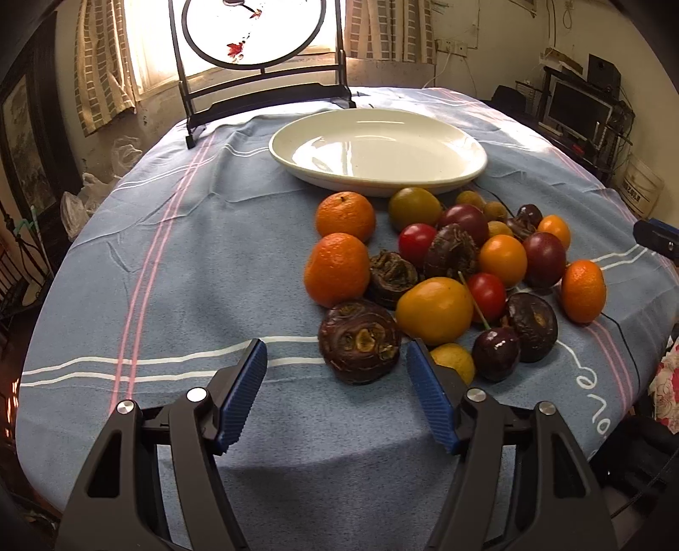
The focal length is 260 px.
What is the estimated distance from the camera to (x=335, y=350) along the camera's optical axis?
0.120 metres

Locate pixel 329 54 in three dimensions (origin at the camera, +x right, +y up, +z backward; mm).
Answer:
(-34, 1038, -875)

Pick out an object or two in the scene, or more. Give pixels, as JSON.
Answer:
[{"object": "empty white plate", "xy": [296, 163]}]

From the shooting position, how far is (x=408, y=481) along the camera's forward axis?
0.080m

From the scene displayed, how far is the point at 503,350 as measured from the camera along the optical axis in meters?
0.103

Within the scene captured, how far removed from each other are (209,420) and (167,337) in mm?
114

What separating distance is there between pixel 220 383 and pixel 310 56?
52.05 inches

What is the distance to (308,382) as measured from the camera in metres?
0.125

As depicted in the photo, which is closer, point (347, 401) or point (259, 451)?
point (259, 451)

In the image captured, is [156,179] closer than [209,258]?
No

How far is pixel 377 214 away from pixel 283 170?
0.138m

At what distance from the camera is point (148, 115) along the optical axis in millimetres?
839

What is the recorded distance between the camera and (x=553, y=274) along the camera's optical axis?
0.137 m

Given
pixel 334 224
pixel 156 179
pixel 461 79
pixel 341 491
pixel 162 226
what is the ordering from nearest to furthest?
pixel 341 491
pixel 334 224
pixel 162 226
pixel 156 179
pixel 461 79

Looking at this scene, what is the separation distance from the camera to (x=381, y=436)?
0.099 metres

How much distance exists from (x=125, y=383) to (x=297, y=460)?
0.127 metres

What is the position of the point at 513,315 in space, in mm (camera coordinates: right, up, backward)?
(97, -20, -119)

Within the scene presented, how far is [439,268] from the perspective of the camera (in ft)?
0.465
